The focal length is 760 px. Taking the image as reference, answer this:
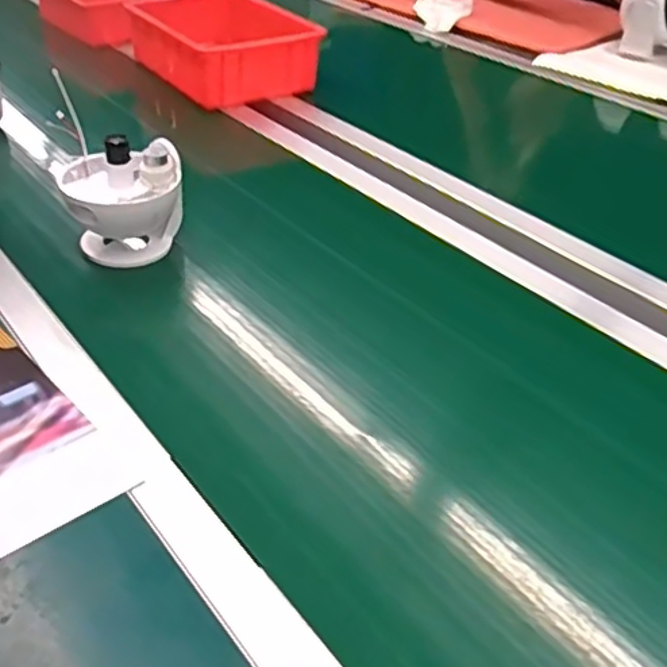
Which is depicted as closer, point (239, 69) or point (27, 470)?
point (27, 470)

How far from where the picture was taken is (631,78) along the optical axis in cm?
131.4

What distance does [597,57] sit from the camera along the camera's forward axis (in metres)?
1.426

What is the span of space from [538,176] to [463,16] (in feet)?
1.187

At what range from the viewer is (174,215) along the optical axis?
30.78 inches

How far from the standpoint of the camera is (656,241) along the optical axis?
1.531 m

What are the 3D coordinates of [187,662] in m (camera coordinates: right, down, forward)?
(-0.082, 0.185, 0.409)

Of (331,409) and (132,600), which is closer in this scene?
(132,600)

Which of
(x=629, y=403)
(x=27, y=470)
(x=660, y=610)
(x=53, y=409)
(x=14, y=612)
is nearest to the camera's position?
(x=14, y=612)

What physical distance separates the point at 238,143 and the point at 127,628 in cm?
89.6

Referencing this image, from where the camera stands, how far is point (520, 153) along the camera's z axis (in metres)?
1.711

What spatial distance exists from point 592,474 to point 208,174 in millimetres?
721

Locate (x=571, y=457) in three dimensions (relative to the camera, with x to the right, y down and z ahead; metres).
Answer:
(0.321, 0.171, 1.072)

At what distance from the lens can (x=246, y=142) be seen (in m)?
1.187

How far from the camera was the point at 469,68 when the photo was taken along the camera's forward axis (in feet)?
5.821

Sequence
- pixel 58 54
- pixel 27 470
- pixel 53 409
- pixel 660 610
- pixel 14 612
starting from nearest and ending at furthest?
pixel 14 612 → pixel 27 470 → pixel 53 409 → pixel 660 610 → pixel 58 54

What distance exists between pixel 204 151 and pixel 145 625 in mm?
890

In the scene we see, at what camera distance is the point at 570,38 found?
1510mm

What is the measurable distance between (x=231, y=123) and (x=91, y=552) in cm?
83.5

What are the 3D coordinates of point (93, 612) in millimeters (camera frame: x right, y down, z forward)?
(-142, 166, 427)

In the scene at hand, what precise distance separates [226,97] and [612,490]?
2.460 ft

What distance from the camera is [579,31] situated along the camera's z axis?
156.6 cm

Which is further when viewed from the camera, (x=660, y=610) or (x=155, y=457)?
(x=660, y=610)
